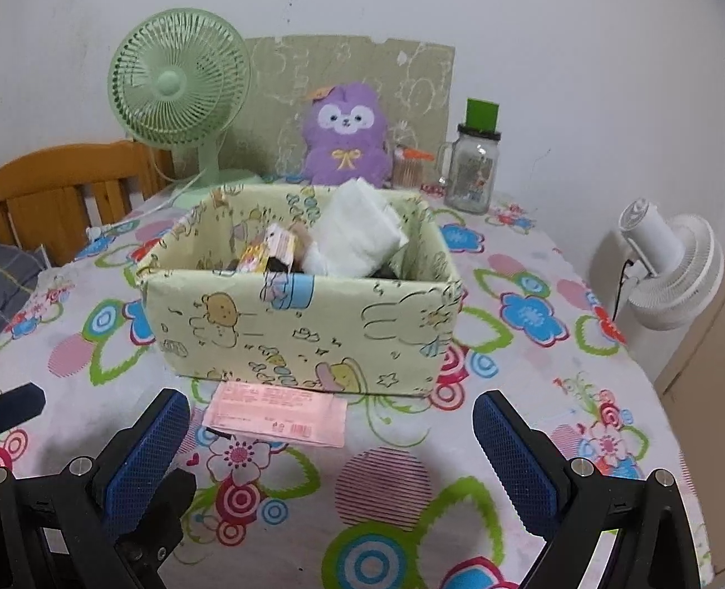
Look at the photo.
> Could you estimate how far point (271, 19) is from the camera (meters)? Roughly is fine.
0.46 m
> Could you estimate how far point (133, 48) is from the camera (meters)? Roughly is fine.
0.30 m
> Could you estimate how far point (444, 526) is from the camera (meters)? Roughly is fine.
0.16 m
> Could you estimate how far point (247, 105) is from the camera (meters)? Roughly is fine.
0.56 m
